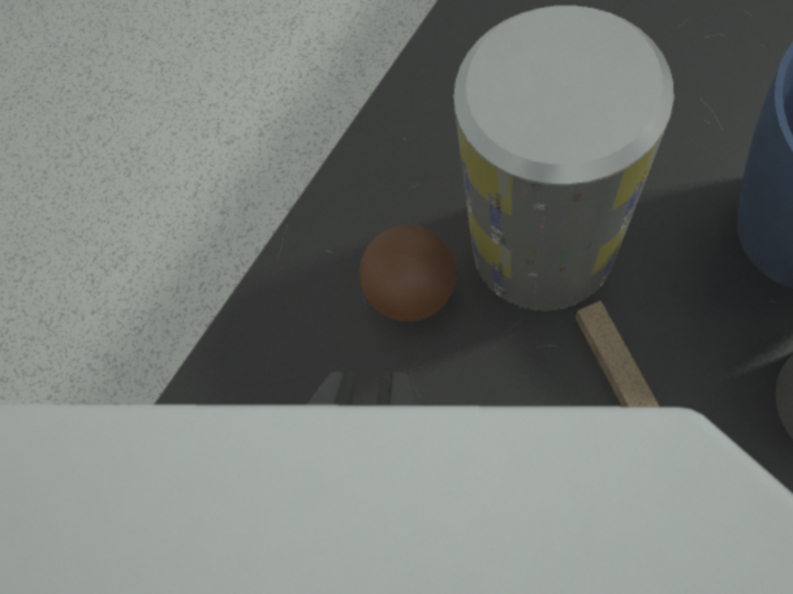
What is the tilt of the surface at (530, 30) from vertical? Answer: 90°
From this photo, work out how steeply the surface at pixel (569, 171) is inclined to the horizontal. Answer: 44°
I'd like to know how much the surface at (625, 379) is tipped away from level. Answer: 1°
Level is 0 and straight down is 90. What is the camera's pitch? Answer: 68°
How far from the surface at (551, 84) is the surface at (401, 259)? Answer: 10.0 cm
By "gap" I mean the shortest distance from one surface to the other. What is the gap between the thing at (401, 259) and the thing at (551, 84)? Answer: 1.0 cm
